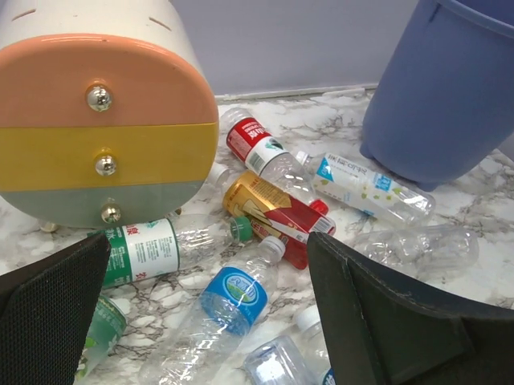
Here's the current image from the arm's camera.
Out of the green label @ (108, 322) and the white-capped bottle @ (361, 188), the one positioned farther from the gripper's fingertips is the white-capped bottle.
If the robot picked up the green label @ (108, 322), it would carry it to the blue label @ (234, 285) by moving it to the right in the frame.
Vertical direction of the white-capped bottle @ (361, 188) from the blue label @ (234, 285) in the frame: up
